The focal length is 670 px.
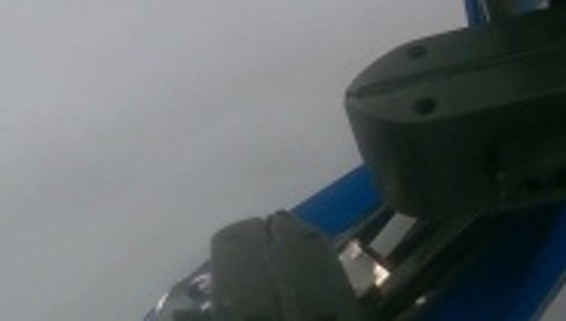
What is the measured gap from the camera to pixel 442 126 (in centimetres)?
9.2

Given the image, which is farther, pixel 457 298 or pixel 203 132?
pixel 203 132

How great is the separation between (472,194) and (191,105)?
0.372 ft

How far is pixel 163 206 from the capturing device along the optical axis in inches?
6.51

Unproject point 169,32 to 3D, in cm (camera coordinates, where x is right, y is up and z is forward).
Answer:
(-3.8, 4.2, 22.0)

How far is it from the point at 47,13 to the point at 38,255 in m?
0.102

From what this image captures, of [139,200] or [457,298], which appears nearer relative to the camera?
[457,298]

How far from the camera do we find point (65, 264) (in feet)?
0.484

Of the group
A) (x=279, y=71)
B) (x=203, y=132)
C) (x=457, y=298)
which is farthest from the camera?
(x=279, y=71)

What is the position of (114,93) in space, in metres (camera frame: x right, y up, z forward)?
(-0.050, 0.020, 0.194)

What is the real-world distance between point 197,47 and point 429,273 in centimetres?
12.4

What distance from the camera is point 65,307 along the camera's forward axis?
0.139 meters

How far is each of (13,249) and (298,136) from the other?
85 millimetres

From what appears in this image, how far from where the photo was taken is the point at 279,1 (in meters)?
0.243

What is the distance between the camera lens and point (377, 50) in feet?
0.752

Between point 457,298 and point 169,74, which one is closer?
point 457,298

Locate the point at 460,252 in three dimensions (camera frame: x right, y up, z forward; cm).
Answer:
(3.5, -1.9, 13.6)

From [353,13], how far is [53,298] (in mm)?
151

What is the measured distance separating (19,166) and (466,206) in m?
0.117

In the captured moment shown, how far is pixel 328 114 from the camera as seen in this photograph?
202mm

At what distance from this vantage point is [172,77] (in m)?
0.203

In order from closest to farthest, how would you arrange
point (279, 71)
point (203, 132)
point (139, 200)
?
point (139, 200) → point (203, 132) → point (279, 71)

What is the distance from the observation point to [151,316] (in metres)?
0.128
